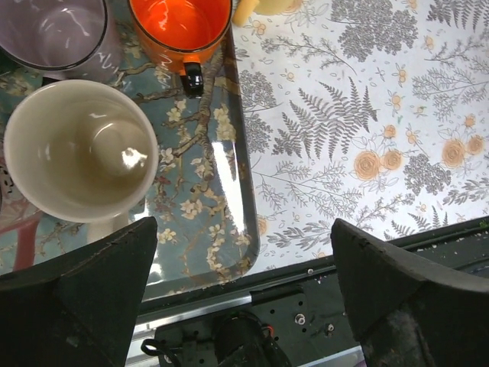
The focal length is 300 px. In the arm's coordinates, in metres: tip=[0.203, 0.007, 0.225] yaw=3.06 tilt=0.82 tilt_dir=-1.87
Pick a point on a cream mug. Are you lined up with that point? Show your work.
Cream mug: at (80, 145)
Spot straight below the gripper: (203, 189)
Error right in the picture ≈ -0.122 m
Error up in the picture ≈ 0.046 m
Picture right, in the arm's axes = (cos(yaw), sin(yaw)) = (cos(3.06), sin(3.06)) = (-0.997, 0.082)
Picture up, in the arm's axes = (-sin(yaw), cos(yaw)) = (-0.082, -0.997)
Move = error right · picture right + error up · picture up = -0.122 · (-0.997, 0.082) + 0.046 · (-0.082, -0.997) = (0.118, -0.056) m
Target = tip + move = (0.203, 0.007) + (0.118, -0.056) = (0.321, -0.049) m
Distance to move = √(0.118² + (-0.056)²) = 0.131 m
Lined up (within 0.02 m)? 0.131 ≥ 0.02, so no
